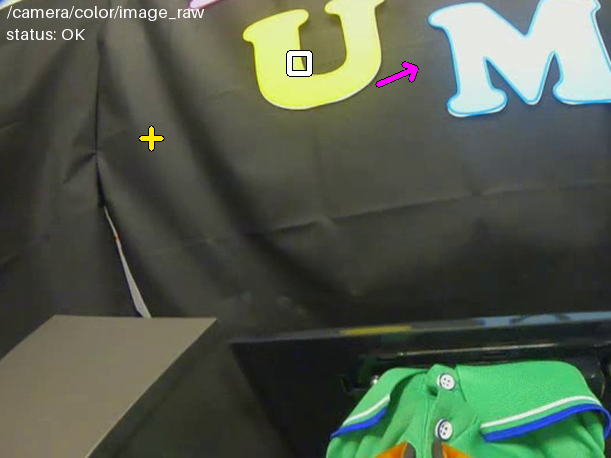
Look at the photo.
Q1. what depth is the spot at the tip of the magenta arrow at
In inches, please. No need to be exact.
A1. 27

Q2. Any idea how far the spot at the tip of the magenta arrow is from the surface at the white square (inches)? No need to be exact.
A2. 10

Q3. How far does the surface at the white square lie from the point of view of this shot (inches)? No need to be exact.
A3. 31

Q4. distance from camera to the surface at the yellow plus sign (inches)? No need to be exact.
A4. 35

